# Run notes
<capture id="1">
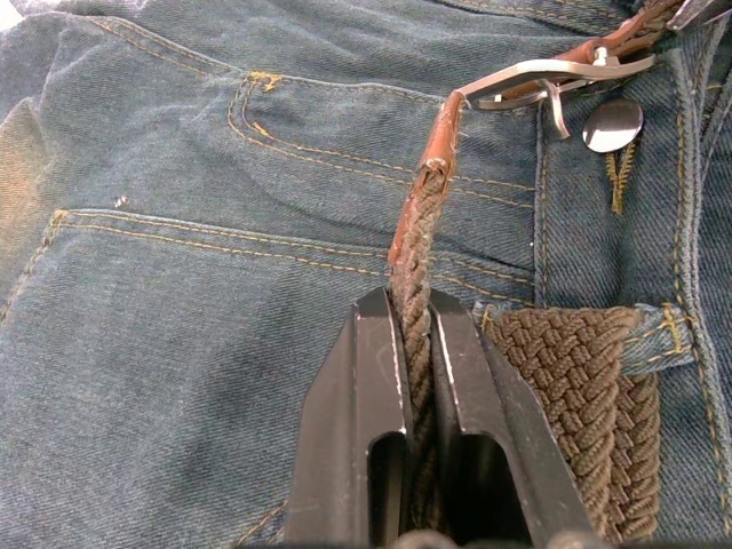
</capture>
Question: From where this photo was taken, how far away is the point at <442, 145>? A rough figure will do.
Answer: 9 centimetres

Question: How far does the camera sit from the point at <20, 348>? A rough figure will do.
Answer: 17 centimetres

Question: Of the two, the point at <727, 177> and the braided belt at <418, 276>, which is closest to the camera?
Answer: the braided belt at <418, 276>

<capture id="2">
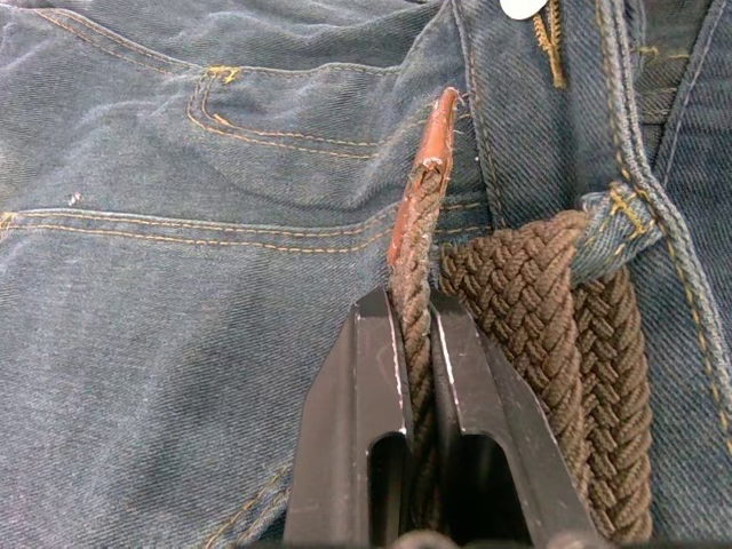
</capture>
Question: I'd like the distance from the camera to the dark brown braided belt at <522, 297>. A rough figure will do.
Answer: 9 centimetres

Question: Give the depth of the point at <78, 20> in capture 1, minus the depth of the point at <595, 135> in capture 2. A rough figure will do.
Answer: 13 centimetres

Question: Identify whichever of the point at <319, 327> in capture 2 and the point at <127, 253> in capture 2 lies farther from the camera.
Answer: the point at <127, 253> in capture 2

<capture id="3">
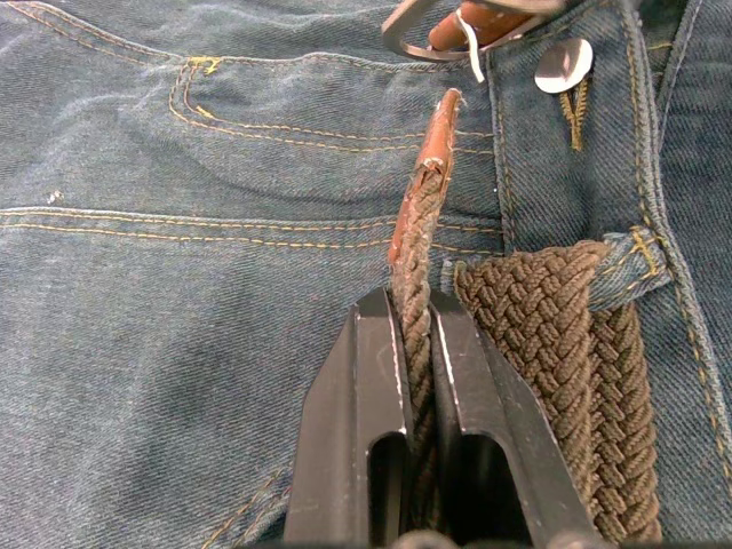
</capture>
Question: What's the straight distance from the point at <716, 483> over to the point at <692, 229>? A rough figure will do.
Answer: 5 centimetres

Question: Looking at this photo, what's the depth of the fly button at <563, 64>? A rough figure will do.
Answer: 12 centimetres

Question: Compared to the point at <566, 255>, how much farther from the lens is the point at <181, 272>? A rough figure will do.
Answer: 5 centimetres

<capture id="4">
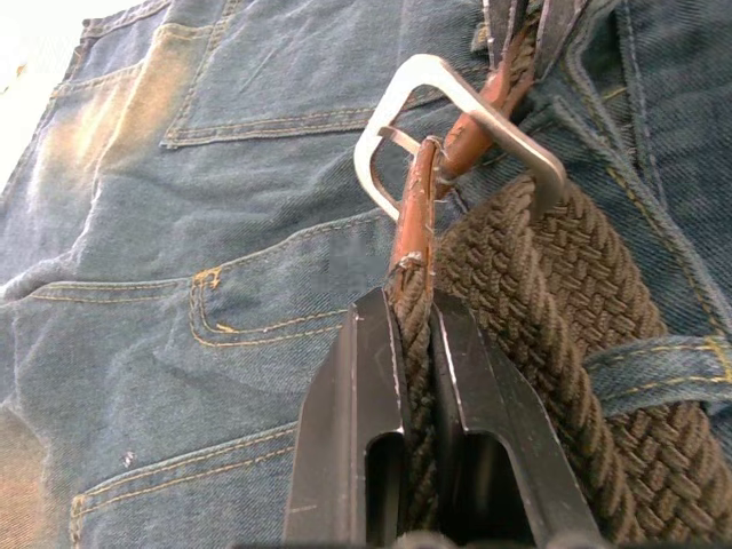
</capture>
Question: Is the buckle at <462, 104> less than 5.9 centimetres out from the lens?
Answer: nope

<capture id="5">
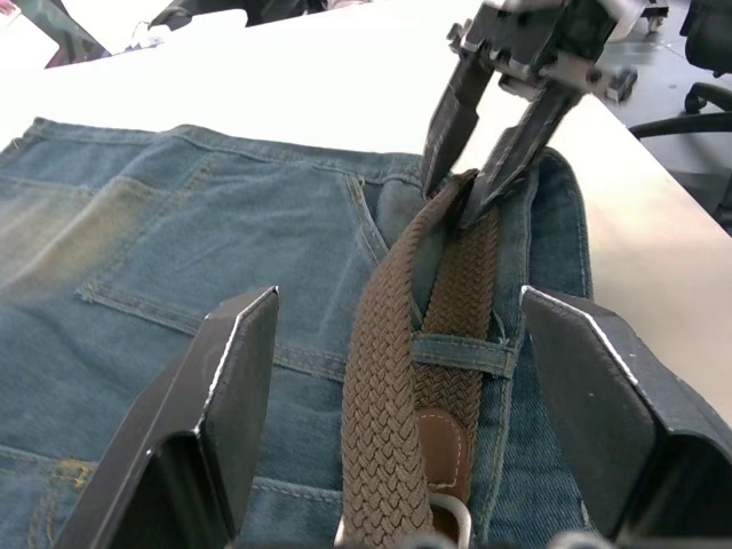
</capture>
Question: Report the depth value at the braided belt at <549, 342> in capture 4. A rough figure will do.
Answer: 8 centimetres

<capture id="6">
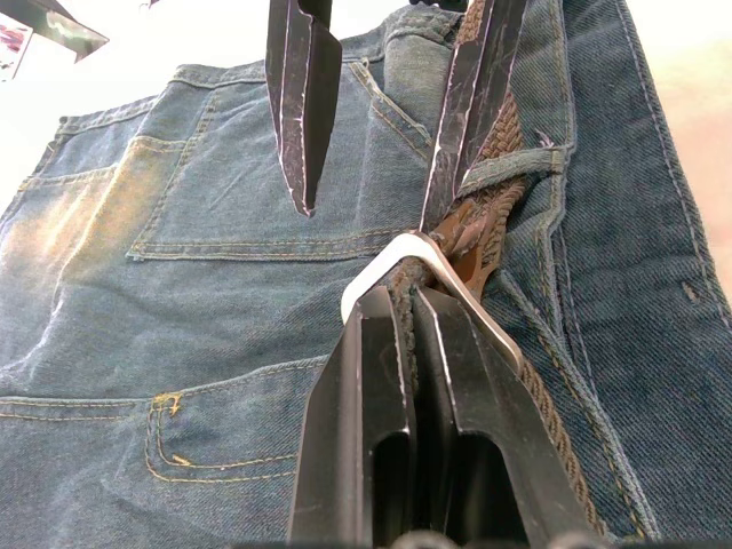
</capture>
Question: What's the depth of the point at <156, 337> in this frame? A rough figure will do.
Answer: 22 centimetres

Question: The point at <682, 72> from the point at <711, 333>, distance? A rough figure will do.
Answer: 11 centimetres

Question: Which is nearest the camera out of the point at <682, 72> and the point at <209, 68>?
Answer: the point at <682, 72>

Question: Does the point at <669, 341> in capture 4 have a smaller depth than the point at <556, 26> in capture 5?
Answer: yep

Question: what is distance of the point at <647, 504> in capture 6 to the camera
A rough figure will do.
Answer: 11 centimetres

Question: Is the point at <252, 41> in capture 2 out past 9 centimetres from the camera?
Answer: yep

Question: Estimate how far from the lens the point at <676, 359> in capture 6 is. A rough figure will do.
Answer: 13 centimetres

